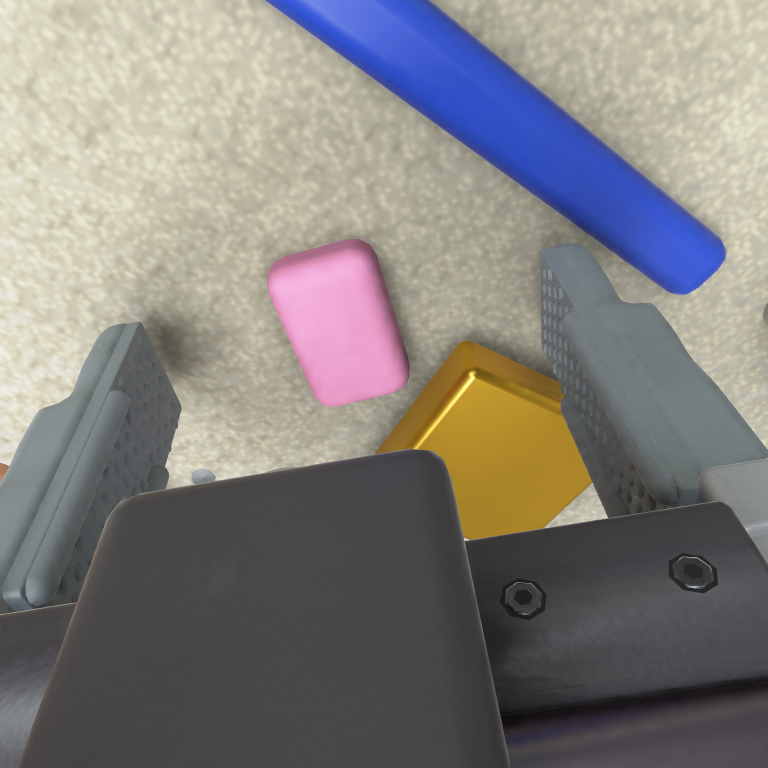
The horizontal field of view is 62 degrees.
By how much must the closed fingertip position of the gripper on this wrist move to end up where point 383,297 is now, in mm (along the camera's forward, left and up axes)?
(-1, -9, 9)

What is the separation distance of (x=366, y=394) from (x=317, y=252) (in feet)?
0.135

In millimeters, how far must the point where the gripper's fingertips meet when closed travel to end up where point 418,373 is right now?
31

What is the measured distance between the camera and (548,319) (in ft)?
0.483

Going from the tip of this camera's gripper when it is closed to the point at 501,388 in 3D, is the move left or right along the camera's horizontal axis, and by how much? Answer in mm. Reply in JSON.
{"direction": "right", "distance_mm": 40}

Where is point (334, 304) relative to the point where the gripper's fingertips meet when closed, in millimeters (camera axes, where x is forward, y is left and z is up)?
(-4, 3, 7)

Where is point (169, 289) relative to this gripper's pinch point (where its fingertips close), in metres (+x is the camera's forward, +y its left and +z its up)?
(0.002, 0.045, 0.011)

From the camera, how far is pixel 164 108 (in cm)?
13.3

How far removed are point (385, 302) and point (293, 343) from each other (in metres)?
0.026

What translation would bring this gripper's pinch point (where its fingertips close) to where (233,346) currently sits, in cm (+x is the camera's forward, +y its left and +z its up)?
(1.3, 3.2, -0.3)

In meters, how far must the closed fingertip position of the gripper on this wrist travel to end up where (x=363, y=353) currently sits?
0.008

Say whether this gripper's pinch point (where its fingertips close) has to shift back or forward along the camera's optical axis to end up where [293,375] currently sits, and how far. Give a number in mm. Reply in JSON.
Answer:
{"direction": "forward", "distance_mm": 21}

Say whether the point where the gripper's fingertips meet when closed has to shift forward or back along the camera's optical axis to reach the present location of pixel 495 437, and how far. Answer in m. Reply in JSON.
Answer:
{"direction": "forward", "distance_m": 0.021}

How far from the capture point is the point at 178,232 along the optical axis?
0.492 feet

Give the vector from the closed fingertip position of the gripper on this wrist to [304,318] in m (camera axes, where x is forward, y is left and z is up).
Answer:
(-0.002, 0.011, 0.003)

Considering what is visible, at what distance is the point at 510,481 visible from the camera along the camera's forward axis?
0.624ft

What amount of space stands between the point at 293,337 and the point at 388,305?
2.5 cm

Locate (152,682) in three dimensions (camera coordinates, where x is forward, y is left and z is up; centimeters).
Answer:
(4.3, 1.6, -2.0)

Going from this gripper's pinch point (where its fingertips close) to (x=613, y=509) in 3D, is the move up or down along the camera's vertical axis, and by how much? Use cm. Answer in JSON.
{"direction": "down", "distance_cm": 3.5}

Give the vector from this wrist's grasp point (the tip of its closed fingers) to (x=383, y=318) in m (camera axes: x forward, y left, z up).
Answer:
(0.001, -0.009, 0.004)
